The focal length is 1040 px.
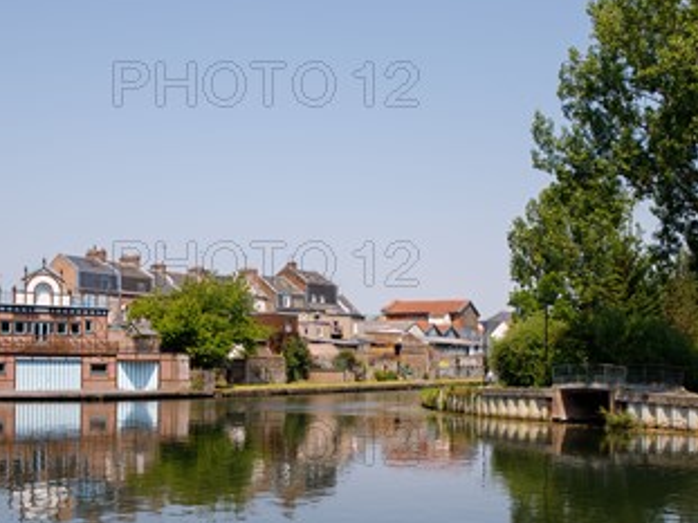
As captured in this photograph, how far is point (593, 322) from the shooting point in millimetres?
64894

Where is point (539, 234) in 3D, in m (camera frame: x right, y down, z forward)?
(13.52, -1.86, 74.36)

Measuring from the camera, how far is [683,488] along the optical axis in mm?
34167

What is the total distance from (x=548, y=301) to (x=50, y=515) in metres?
45.9

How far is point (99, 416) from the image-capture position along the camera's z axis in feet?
213

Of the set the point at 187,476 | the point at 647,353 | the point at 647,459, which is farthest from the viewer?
the point at 647,353

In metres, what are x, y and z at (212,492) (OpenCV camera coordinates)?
(-4.25, 7.19, 31.93)

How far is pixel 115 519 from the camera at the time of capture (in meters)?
26.9

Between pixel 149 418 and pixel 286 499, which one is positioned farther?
pixel 149 418

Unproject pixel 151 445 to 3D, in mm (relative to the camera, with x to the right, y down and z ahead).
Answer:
(-8971, 8367, 46751)

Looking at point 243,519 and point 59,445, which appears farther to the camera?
point 59,445

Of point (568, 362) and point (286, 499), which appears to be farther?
point (568, 362)

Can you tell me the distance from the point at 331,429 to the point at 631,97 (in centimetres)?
2390

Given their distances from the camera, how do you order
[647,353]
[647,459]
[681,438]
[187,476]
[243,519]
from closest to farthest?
[243,519] < [187,476] < [647,459] < [681,438] < [647,353]

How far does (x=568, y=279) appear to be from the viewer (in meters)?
66.2

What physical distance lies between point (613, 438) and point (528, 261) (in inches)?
979

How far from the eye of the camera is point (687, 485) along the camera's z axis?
34.7m

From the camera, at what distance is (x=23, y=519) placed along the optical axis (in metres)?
26.9

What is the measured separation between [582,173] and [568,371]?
11.9 metres

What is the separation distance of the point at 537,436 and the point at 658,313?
2099cm

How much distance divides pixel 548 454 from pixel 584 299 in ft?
71.3

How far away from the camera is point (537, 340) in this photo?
70.7 m

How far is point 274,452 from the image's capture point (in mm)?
45122
